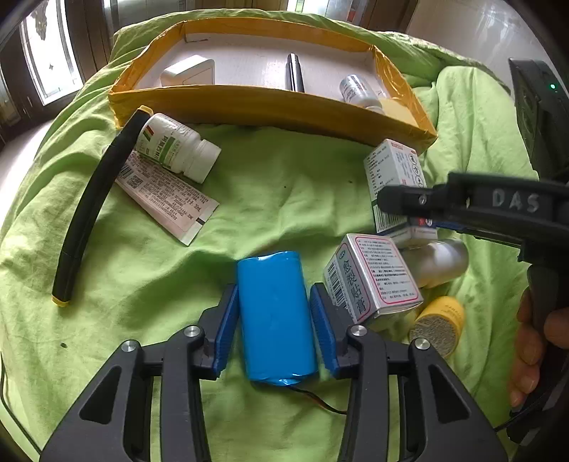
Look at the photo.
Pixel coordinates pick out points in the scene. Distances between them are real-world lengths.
the spot at (245, 88) ↔ the spot at (437, 306) distance ... 201 mm
the spot at (324, 228) camera range ... 137 mm
estimated depth of the spot at (180, 375) ... 53 mm
the spot at (437, 306) z distance from camera ... 111 mm
range to the spot at (349, 225) ... 143 mm
